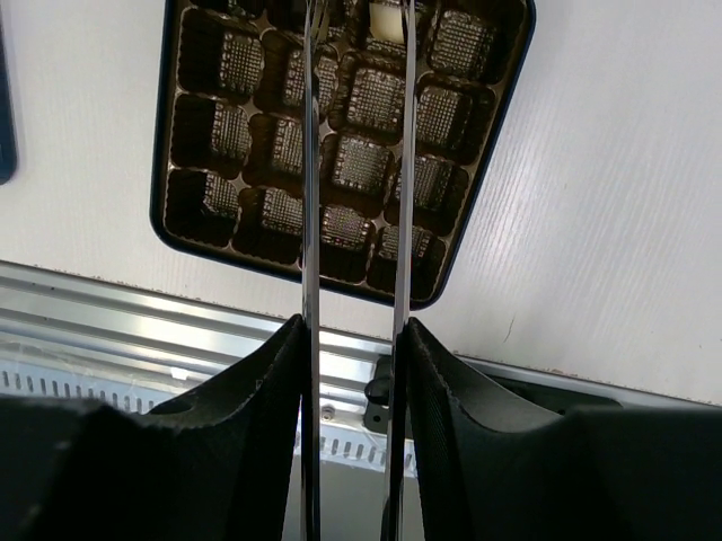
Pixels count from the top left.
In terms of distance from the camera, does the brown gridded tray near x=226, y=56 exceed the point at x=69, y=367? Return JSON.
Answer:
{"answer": false}
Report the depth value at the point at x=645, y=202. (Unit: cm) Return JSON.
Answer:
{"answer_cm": 29.2}
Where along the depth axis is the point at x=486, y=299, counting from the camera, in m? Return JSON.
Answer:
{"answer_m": 0.326}
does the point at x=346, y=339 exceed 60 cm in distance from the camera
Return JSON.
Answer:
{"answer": false}
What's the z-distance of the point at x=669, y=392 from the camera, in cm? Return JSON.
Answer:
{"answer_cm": 34.3}
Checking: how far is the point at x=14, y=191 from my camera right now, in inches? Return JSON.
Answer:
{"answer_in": 12.8}
